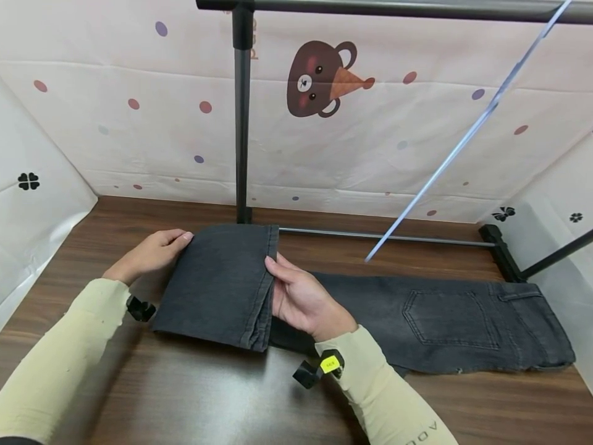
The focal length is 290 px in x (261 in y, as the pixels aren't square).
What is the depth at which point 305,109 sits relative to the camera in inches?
18.00

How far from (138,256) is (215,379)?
25.2cm

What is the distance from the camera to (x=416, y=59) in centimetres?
41.9

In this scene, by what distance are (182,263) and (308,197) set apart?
0.328 metres

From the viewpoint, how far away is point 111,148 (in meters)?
0.518

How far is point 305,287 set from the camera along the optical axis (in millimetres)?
379

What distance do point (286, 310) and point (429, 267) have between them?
0.382 m

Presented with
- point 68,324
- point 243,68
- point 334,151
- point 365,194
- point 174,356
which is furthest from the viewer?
point 365,194

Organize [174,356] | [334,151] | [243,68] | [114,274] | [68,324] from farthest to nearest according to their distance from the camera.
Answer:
[334,151], [174,356], [114,274], [68,324], [243,68]

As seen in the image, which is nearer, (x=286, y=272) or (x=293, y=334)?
(x=286, y=272)

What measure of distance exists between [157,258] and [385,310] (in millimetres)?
417

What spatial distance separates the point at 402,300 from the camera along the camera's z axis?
1.853 feet

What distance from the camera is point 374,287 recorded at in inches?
22.66

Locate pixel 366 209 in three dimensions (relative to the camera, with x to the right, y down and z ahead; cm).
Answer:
(16.2, -3.3, 69.5)

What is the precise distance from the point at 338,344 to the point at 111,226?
0.572 m

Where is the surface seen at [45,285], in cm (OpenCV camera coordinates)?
(-49.4, 13.8, 50.6)

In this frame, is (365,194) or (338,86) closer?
(338,86)

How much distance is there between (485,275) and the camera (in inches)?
25.48

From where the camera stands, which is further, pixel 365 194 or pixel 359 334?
pixel 365 194

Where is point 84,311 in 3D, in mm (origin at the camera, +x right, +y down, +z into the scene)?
(-281, 132, 349)

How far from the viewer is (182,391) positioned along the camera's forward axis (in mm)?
431

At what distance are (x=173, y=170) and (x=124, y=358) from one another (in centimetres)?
40.0

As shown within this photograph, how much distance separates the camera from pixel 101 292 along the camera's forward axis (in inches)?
14.45
